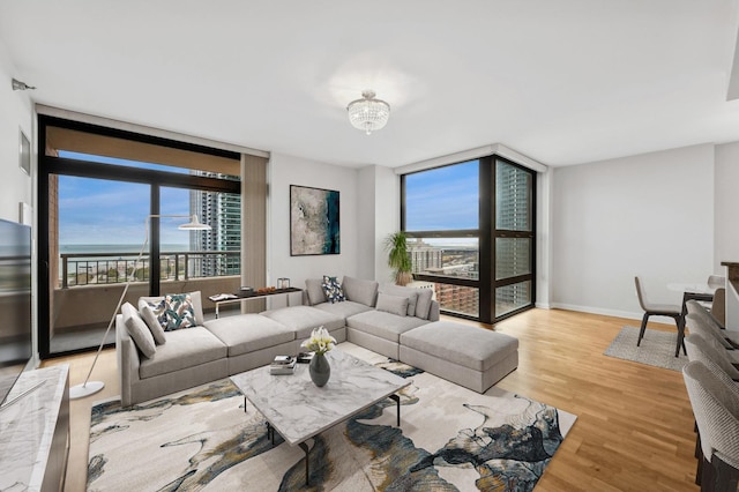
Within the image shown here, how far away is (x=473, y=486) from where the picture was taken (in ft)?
5.74

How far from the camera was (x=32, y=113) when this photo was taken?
3148 mm

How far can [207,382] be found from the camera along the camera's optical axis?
9.70 ft

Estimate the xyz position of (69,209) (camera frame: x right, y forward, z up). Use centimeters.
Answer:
(-344, 361, 42)

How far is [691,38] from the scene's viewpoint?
213cm

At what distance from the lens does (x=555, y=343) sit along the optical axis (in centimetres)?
409

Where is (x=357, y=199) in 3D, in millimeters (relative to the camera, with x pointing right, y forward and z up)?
(-233, 6039, 898)

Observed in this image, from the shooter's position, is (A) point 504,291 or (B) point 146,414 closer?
(B) point 146,414

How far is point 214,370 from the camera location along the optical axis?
9.78ft

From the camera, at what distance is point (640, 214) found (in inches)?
204

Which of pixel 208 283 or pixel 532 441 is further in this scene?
pixel 208 283

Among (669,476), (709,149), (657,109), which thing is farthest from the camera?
(709,149)

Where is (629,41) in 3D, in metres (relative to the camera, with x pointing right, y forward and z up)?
(1.79, 2.16, 1.41)

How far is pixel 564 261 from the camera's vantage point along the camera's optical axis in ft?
19.8

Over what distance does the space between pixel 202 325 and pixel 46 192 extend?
216 cm

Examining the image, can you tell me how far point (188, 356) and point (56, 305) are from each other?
2196 millimetres

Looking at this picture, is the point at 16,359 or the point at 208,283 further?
the point at 208,283

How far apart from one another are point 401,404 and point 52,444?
2.09m

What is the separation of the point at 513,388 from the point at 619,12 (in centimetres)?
290

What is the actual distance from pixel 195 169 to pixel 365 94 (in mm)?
2819

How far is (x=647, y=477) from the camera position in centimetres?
182

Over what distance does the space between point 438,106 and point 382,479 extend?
3.18 metres

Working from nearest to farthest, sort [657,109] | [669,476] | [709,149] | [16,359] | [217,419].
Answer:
1. [16,359]
2. [669,476]
3. [217,419]
4. [657,109]
5. [709,149]
